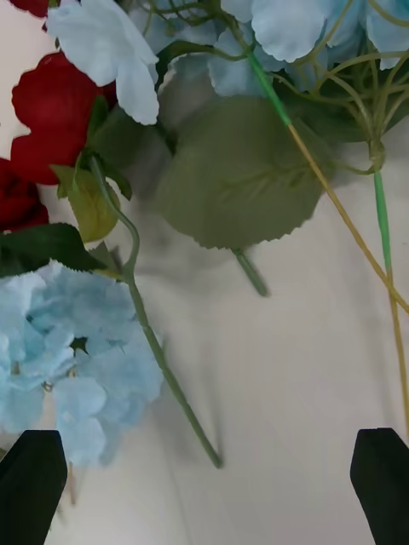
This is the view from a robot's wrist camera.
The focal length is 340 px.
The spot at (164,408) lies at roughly 28.3 cm from the camera.
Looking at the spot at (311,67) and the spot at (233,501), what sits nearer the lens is the spot at (311,67).
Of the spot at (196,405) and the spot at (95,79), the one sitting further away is the spot at (196,405).
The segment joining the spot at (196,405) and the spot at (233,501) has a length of 7.9 cm.
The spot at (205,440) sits 25.1 cm from the camera.
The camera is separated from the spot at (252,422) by 23.9 cm.
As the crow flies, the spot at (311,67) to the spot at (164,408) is 26.0 cm.
